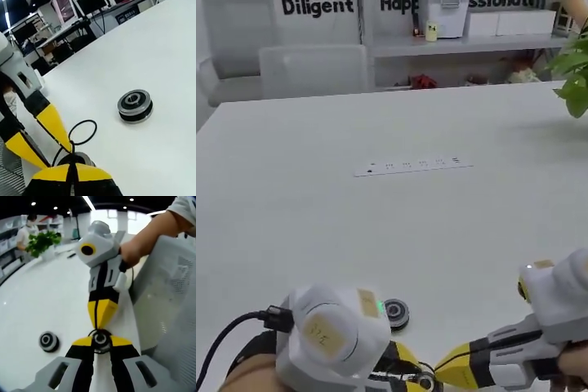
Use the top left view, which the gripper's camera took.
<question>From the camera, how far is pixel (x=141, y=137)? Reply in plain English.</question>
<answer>Roughly 15.2 centimetres.</answer>
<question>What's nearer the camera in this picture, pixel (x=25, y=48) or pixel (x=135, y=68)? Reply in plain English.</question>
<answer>Should be pixel (x=135, y=68).</answer>
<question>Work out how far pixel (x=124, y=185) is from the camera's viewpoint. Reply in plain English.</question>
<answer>Around 11.6 centimetres.</answer>
